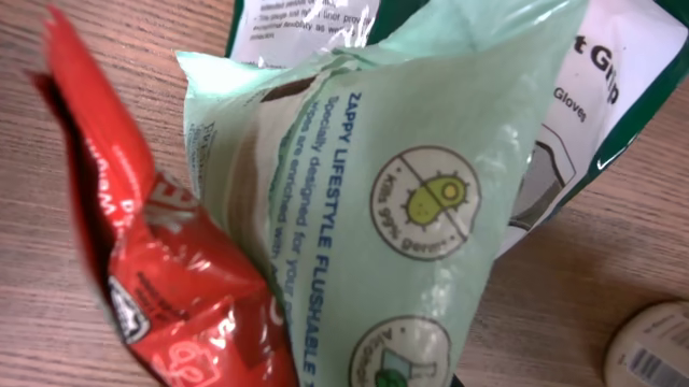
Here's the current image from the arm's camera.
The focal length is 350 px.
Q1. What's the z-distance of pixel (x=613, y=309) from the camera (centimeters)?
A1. 17.7cm

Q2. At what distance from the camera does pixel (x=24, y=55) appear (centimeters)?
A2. 11.8cm

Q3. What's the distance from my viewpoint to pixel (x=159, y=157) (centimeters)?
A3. 13.2cm

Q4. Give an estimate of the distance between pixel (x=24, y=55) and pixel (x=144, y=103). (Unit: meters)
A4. 0.040m

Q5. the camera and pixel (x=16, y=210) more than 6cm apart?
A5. yes

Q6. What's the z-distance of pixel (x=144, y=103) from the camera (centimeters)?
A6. 12.7cm

